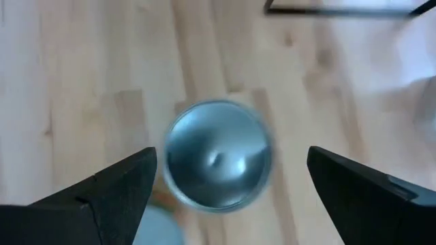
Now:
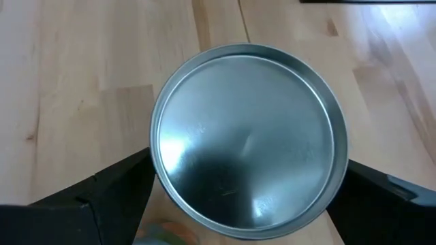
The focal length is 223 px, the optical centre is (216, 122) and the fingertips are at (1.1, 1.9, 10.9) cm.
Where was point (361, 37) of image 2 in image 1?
[311, 48]
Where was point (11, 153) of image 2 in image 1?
[34, 145]
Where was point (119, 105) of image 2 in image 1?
[116, 106]
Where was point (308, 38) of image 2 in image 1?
[268, 47]
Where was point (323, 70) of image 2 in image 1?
[277, 75]
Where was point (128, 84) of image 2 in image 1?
[122, 88]
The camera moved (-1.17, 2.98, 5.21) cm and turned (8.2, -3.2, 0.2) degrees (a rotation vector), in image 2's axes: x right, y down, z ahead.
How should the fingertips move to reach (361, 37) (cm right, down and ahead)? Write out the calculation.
Match in image 1: (311, 48)
Lens distortion: small
Corrected for the turn = (311, 48) rotated by (-8.2, 3.2, -0.2) degrees = (322, 80)
Parallax in y = 80 - 37 = 43 px
Pixels from centre = 80 - 122 = -42 px
Depth = (focal length · move down - pixels from centre · move ahead) / parallax = (223 · 2.98 - (-42) · 5.21) / 43 = (664.54 - (-218.82)) / 43 = 883.36 / 43 = 20.5 cm
Right of the camera ≈ 13.5 cm
Down from the camera ≈ -8.0 cm
Offset = (right, down, depth) - fingertips = (13.5, -8.0, 20.5) - (1.1, 1.9, 10.9) = (12.4, -9.9, 9.6) cm
Would closing now pinch that exact spot? no
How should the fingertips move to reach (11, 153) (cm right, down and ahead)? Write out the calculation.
Match in image 1: (34, 145)
Lens distortion: small
Corrected for the turn = (34, 145) rotated by (-8.2, 3.2, -0.2) degrees = (50, 177)
Parallax in x = 50 - 11 = 39 px
Pixels from centre = 50 - 216 = -166 px
Depth = (focal length · move right - pixels from centre · move ahead) / parallax = (223 · (-1.17) - (-166) · 5.21) / 39 = (-260.91 - (-864.86)) / 39 = 603.95 / 39 = 15.5 cm
Right of the camera ≈ -14.4 cm
Down from the camera ≈ 2.2 cm
Offset = (right, down, depth) - fingertips = (-14.4, 2.2, 15.5) - (1.1, 1.9, 10.9) = (-15.5, 0.3, 4.6) cm
Would closing now pinch that exact spot? no
